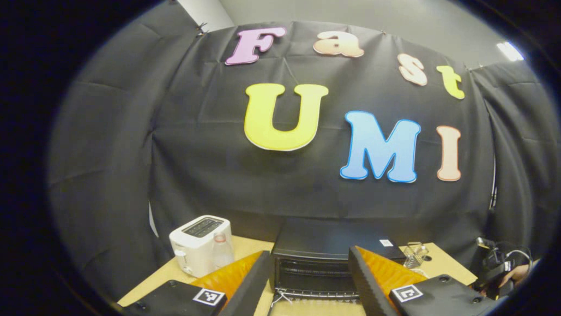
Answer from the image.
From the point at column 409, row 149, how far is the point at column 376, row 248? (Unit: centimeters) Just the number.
53.4

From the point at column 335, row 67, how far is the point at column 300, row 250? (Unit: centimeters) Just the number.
84.2

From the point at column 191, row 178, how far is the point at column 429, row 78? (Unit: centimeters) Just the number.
139.8

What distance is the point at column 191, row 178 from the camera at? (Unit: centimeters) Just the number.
75.8

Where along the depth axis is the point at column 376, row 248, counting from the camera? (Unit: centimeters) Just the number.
34.3

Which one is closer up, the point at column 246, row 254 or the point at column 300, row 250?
point at column 300, row 250

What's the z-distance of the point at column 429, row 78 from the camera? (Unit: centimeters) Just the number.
60.5

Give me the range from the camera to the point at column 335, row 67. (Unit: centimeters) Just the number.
69.8

